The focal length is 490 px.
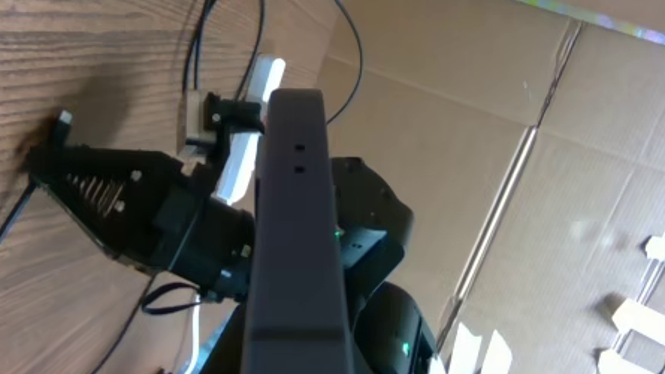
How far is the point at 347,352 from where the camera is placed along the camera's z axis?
0.230 feet

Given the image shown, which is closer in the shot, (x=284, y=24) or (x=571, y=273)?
(x=284, y=24)

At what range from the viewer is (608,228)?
0.984 meters

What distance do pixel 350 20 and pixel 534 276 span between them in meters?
0.636

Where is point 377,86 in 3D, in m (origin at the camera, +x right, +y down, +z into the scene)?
(0.091, -0.210, 1.008)

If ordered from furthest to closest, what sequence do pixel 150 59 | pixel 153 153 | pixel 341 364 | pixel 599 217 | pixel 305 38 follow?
pixel 599 217 → pixel 305 38 → pixel 150 59 → pixel 153 153 → pixel 341 364

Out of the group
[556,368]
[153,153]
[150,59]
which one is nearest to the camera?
[153,153]

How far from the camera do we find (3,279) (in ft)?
1.013

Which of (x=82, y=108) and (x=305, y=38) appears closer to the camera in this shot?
(x=82, y=108)

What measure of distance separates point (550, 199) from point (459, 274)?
0.234 meters

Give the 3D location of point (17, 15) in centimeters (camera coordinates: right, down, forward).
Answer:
(-16.8, -9.1, 23.9)

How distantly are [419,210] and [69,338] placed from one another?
0.747 meters

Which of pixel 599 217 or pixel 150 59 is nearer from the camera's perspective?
pixel 150 59

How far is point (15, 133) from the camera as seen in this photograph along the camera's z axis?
0.271 meters

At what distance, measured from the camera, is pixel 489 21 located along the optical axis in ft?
3.132

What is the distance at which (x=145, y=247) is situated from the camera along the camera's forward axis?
27.0 centimetres

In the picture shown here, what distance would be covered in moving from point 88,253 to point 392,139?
0.719m

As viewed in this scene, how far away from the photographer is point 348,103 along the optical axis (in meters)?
1.016

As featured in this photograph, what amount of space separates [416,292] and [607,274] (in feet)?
1.211

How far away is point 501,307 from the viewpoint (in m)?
1.046

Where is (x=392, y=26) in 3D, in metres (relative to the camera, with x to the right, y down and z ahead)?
(0.120, -0.328, 0.983)

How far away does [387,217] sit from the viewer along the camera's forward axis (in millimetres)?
288

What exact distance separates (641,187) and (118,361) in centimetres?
94.6
